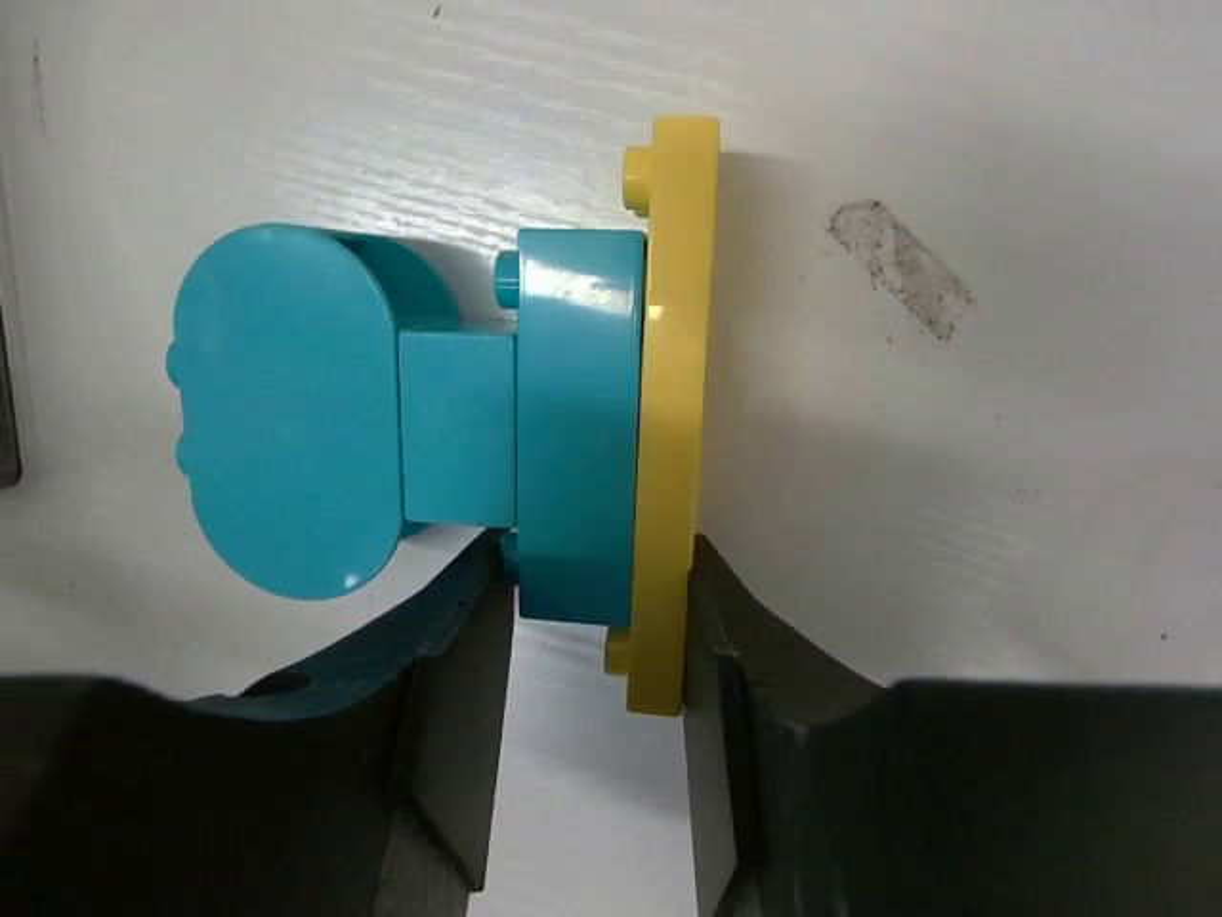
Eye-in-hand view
Query: Estimate the distance from the camera to the thin yellow plate. Measure in millimeters. Just the number.
Result: 114
Query: Planning a pinch grasp: is the teal brick narrower than the 46 mm finger gap?
Result: yes
Query: If I'm looking through this camera, how far away is the teal brick? Measure in millimeters. Just the number.
Result: 118
Query: Tell me the actual length of the teal brick. Measure in millimeters. Just the number.
Result: 62
